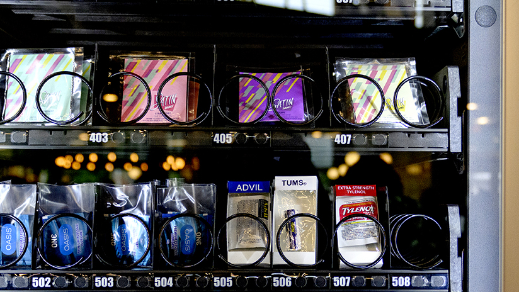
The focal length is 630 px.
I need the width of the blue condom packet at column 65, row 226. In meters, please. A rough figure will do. Something like 0.07 m.
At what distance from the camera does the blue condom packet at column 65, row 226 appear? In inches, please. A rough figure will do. It's 33 in away.
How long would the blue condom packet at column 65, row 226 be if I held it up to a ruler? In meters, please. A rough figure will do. 0.11 m end to end.
